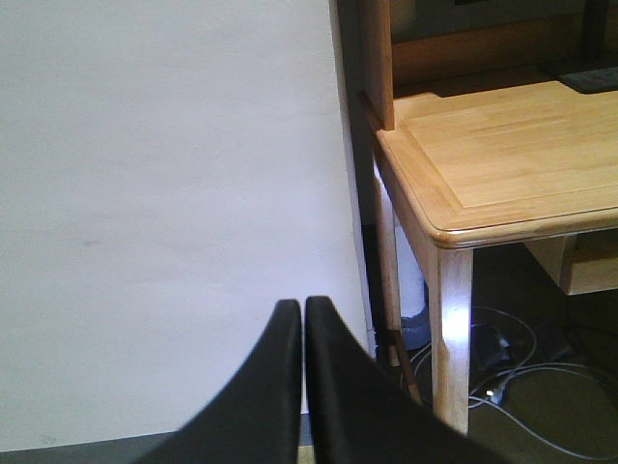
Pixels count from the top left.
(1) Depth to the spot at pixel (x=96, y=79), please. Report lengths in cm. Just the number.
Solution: 68.0
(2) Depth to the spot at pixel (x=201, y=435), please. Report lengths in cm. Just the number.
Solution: 6.5
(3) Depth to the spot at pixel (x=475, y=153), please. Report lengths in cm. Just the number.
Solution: 62.9
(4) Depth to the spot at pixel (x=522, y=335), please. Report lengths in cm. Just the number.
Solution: 132.2
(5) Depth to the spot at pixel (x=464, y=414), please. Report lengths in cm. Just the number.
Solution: 66.9
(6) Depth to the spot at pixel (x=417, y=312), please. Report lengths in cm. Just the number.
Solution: 123.8
